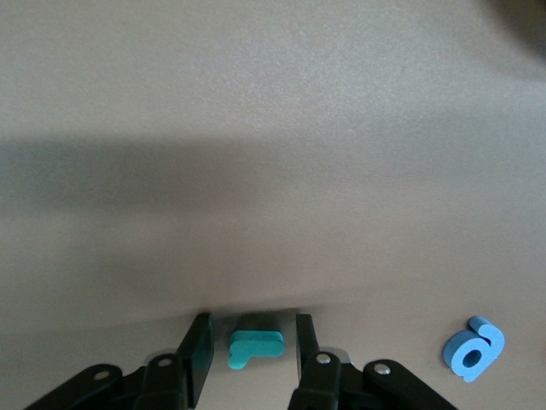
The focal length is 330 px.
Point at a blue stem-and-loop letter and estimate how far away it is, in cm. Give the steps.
Pixel: (473, 348)
Edge pixels: (451, 370), (495, 326)
Size in pixels = sqrt((495 - 451)^2 + (370 - 326)^2) = 62 px
Real size: about 3.3 cm
Depth = focal length * real size / size in pixels = 330 * 3.3 / 62 = 17.6 cm
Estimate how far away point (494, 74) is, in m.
0.147
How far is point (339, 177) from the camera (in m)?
0.149
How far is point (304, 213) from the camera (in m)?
0.151
